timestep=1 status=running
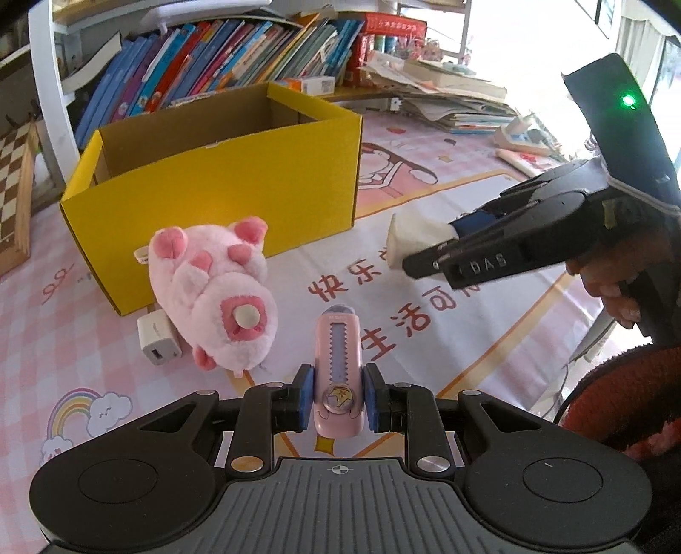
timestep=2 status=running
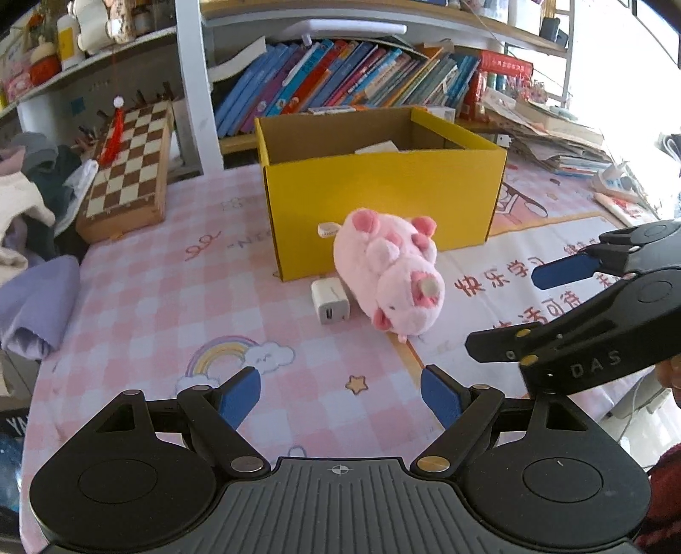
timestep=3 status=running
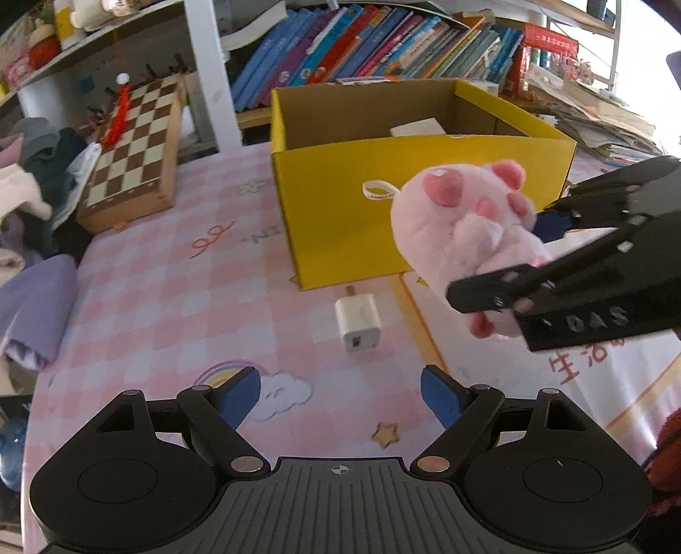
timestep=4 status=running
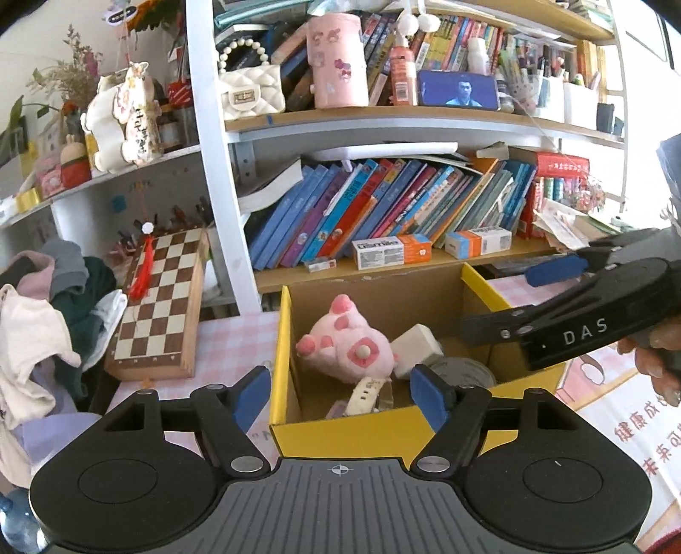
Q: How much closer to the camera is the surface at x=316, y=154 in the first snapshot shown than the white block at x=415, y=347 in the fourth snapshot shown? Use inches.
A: 3.8 inches.
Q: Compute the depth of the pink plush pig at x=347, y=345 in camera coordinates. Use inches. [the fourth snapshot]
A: 12.5 inches.
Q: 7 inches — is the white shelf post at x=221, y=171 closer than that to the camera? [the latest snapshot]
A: No.
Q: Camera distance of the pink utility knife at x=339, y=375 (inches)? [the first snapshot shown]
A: 5.3 inches.
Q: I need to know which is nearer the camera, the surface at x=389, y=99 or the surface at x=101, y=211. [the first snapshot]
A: The surface at x=101, y=211.
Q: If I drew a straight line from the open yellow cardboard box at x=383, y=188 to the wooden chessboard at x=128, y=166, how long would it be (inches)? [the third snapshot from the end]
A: 16.1 inches.
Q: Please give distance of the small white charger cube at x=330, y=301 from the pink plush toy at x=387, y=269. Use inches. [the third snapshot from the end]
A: 2.1 inches.
